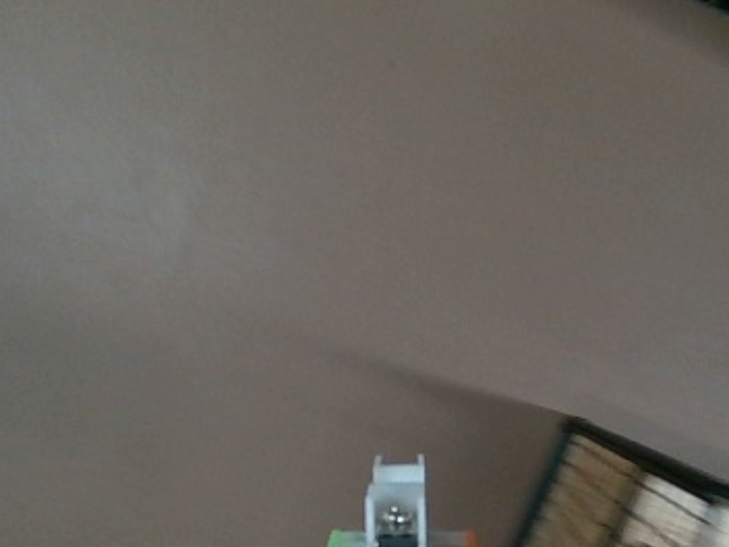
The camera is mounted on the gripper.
Q1. What's the z-distance of the point at column 50, row 135 from the camera? Roughly is fine. Spell it out.
A1. Twenty-one inches.

Q2. What's the range from the camera to the point at column 353, row 251? Roughly is fine. Spell it out.
A2. Twenty inches.

Q3. What depth would a depth sensor at the camera report for the point at column 90, row 336? Roughly is fine. Spell it out.
A3. Twenty inches.

Q4. Along the viewing direction, how far away is the point at column 454, row 289? Roughly is fine. Spell it out.
A4. Twenty inches.

Q5. For this image, is the point at column 603, row 158 less than 30 inches away from the camera?
A5. Yes.

Q6. Given 13 inches, is the point at column 680, row 349 nearer the camera than that?
A6. No.

Q7. What's the z-distance of the point at column 454, row 324 from the camera? Roughly is fine. Spell it out.
A7. Twenty inches.

Q8. Distance of the point at column 454, row 289 relative to the point at column 680, row 349? Roughly is fine. Spell it out.
A8. Six inches.

